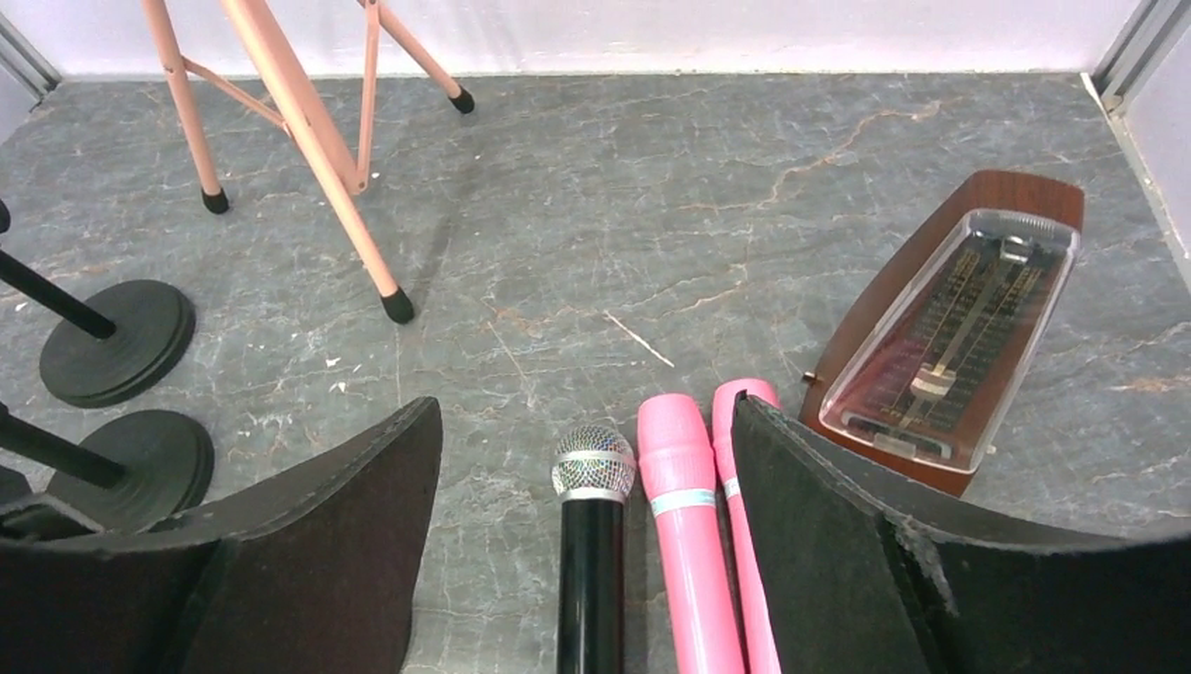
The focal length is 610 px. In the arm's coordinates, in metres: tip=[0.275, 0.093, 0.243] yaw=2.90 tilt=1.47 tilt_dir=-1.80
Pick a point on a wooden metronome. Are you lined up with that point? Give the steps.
Wooden metronome: at (924, 364)
Where the gripper would land if lowered straight down: (637, 594)
Offset right in the picture ~ 0.137 m
Offset up in the picture ~ 0.069 m
Picture right, in the arm's axes = (cos(yaw), sin(yaw)) = (cos(2.90), sin(2.90)) = (-0.971, 0.239)
Picture up, in the arm's axes = (-sin(yaw), cos(yaw)) = (-0.239, -0.971)
Move = offset right * picture right + offset up * picture up = 0.137 * (-0.971, 0.239) + 0.069 * (-0.239, -0.971) = (-0.150, -0.034) m
Goal = tip + move = (0.275, 0.093) + (-0.150, -0.034) = (0.125, 0.059) m
Distance to move = sqrt((-0.150)**2 + (-0.034)**2) = 0.154 m
Lined up (within 0.02 m)? 0.154 >= 0.02, so no
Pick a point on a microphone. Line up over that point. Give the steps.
Microphone: at (672, 431)
Where the gripper would land if lowered straight down: (637, 594)
Offset right in the picture ~ 0.026 m
Offset up in the picture ~ 0.079 m
Picture right, in the arm's axes = (cos(yaw), sin(yaw)) = (cos(2.90), sin(2.90)) = (-0.971, 0.239)
Picture up, in the arm's axes = (-sin(yaw), cos(yaw)) = (-0.239, -0.971)
Move = offset right * picture right + offset up * picture up = 0.026 * (-0.971, 0.239) + 0.079 * (-0.239, -0.971) = (-0.044, -0.070) m
Goal = tip + move = (0.275, 0.093) + (-0.044, -0.070) = (0.231, 0.023) m
Distance to move = sqrt((-0.044)**2 + (-0.070)**2) = 0.083 m
Lined up already (within 0.02 m)? 0.083 >= 0.02, so no
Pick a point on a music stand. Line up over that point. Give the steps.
Music stand: at (299, 115)
Where the gripper would land if lowered straight down: (637, 594)
Offset right in the picture ~ -0.189 m
Offset up in the picture ~ 0.253 m
Picture right, in the arm's axes = (cos(yaw), sin(yaw)) = (cos(2.90), sin(2.90)) = (-0.971, 0.239)
Picture up, in the arm's axes = (-sin(yaw), cos(yaw)) = (-0.239, -0.971)
Move = offset right * picture right + offset up * picture up = -0.189 * (-0.971, 0.239) + 0.253 * (-0.239, -0.971) = (0.123, -0.291) m
Goal = tip + move = (0.275, 0.093) + (0.123, -0.291) = (0.398, -0.198) m
Distance to move = sqrt(0.123**2 + (-0.291)**2) = 0.316 m
Lined up already (within 0.02 m)? 0.316 >= 0.02, so no
